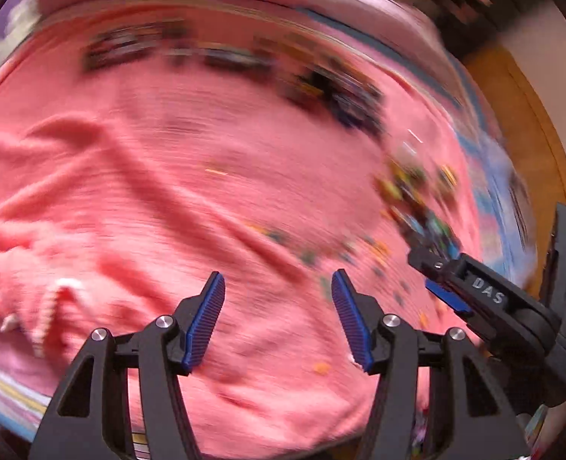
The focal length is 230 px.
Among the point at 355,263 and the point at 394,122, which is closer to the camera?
the point at 355,263

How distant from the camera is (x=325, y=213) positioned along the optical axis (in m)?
0.281

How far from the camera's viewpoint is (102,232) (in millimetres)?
179

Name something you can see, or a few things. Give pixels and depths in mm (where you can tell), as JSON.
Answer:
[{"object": "patterned blue sheet", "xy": [485, 158]}, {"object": "pink blanket", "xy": [170, 193], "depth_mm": 212}]

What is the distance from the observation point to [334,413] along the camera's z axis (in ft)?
0.613

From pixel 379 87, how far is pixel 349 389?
0.563 metres

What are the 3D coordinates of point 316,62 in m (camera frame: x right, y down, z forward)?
(0.063, -0.311, 0.352)

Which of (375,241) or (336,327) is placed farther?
(375,241)

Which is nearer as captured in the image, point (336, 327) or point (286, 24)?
point (336, 327)

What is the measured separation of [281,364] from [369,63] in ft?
2.066

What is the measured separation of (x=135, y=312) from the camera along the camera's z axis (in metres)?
0.152

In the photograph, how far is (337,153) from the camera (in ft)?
1.038

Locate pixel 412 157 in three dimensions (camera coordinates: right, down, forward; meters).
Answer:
(0.214, -0.117, 0.330)

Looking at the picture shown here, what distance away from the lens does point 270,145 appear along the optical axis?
10.92 inches

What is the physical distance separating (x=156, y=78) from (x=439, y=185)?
544mm

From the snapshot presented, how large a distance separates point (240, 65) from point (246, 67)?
0.40 inches

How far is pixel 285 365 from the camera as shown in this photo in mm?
204

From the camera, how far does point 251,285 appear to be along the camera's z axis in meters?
0.219
